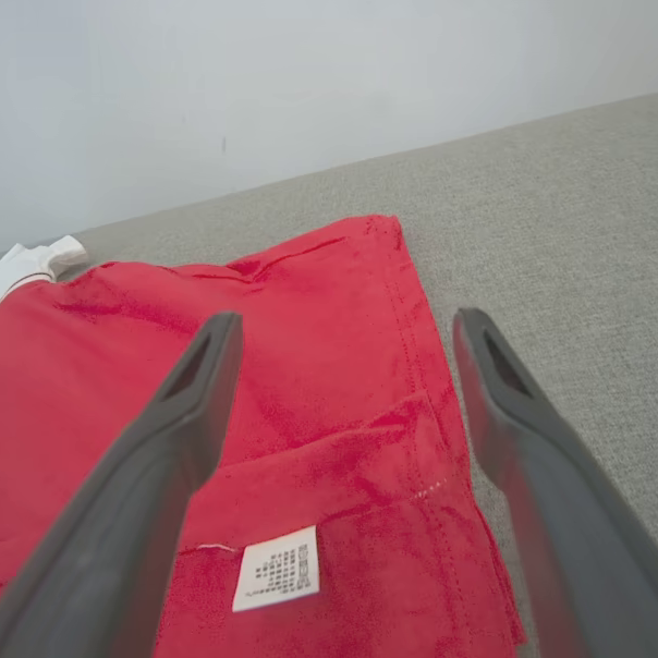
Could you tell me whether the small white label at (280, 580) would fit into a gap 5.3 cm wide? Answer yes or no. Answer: Yes
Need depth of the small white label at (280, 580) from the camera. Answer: It's 17.9 cm away.
